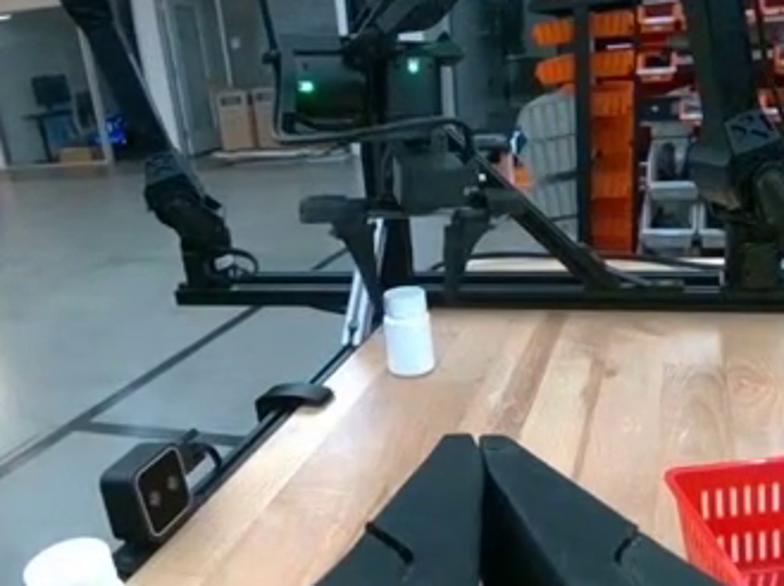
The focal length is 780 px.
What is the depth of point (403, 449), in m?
0.542
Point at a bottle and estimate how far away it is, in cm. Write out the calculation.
Pixel: (406, 313)
Edge pixels: (403, 287), (412, 374)
Apparent size = sqrt((412 - 403)**2 + (374 - 287)**2) = 87 px
True size ~ 7.5 cm
Depth = focal length * true size / apparent size = 780 * 7.5 / 87 = 67.2 cm
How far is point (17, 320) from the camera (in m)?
3.813
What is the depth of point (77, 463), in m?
2.384
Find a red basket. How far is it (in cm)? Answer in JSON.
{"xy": [766, 508], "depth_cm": 38.1}
